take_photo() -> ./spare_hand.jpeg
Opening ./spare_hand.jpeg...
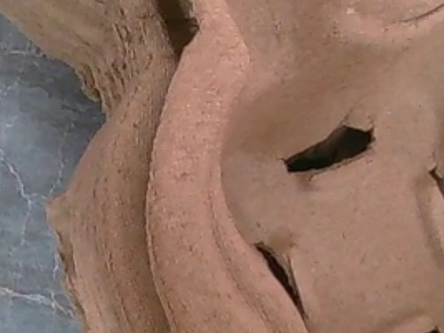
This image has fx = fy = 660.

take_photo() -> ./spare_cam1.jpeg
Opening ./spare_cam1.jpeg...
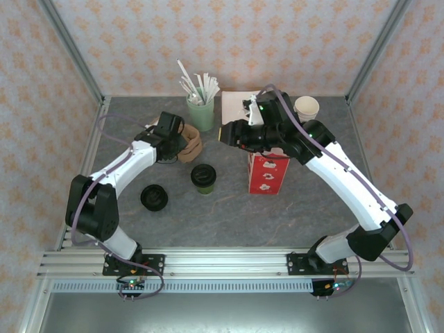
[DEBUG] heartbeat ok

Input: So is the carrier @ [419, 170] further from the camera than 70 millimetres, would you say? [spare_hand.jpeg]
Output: yes
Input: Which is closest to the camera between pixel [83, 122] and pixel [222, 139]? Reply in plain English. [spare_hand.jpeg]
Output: Between pixel [83, 122] and pixel [222, 139], the one closer to the camera is pixel [222, 139].
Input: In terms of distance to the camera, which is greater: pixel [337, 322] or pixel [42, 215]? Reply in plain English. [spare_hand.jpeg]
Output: Given pixel [337, 322] and pixel [42, 215], the farther one from the lens is pixel [42, 215].
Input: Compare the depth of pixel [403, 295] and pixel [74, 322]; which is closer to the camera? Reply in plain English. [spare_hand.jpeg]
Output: In the comparison between pixel [403, 295] and pixel [74, 322], the closer to the camera is pixel [403, 295].
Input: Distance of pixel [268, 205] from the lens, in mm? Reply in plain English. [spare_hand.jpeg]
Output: The distance from the camera to pixel [268, 205] is 130 millimetres.
